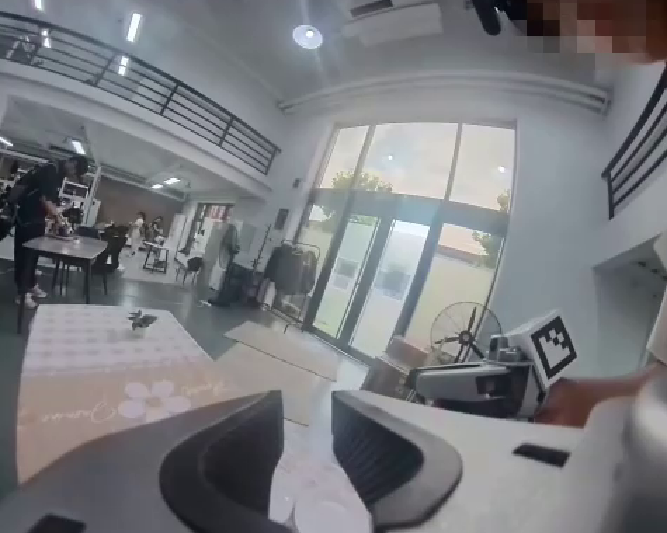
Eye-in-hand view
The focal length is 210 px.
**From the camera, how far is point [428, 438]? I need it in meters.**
Approx. 0.056 meters.

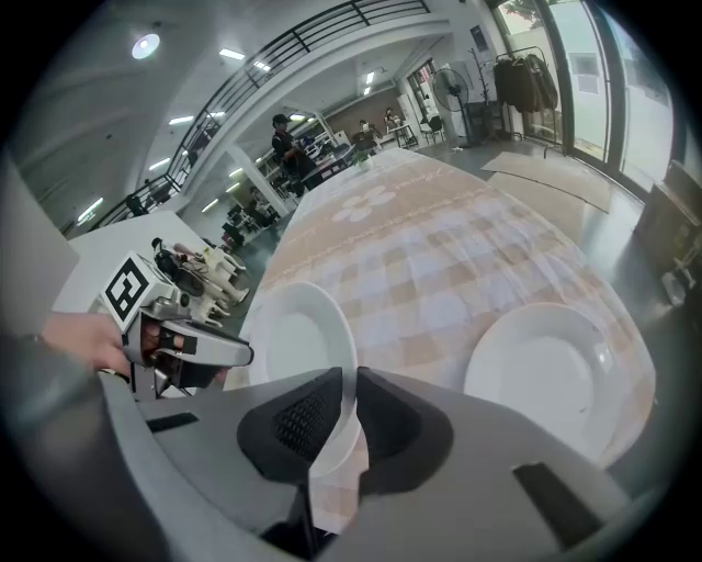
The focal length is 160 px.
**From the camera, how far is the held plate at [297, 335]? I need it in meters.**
Approx. 0.144 meters.

